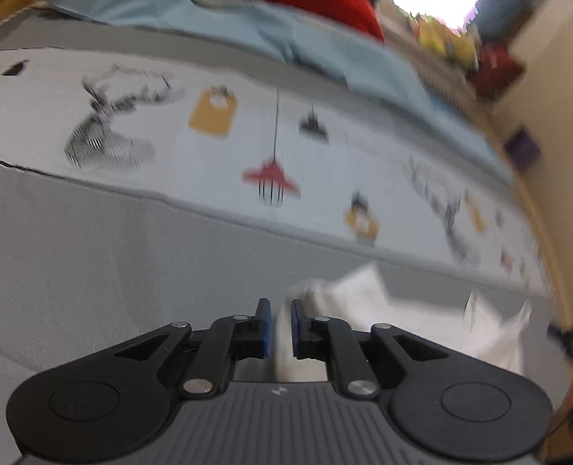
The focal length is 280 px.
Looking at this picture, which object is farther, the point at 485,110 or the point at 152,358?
the point at 485,110

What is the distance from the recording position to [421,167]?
555 millimetres

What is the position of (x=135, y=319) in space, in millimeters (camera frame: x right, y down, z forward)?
(-129, 74, 204)

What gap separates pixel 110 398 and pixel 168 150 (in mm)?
312

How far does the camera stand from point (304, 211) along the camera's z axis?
1.135 feet

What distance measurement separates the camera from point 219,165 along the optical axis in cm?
32.8

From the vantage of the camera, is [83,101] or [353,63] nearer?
[83,101]

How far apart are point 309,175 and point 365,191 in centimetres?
9.9

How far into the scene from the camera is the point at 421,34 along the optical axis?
1008 mm

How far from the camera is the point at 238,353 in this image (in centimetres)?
9.6

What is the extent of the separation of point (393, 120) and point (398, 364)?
68.8 centimetres

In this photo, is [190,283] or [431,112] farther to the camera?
[431,112]

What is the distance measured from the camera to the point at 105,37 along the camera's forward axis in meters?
0.396

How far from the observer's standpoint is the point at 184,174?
11.86 inches

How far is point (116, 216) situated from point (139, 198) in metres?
0.033

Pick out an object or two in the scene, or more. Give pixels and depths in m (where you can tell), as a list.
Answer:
- red blanket (326, 5): 0.526 m
- white garment (363, 298)
- bed (101, 257): 0.216 m

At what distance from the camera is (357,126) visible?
0.527 metres

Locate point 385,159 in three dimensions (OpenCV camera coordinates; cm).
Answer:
(19.0, -14.1, 50.2)
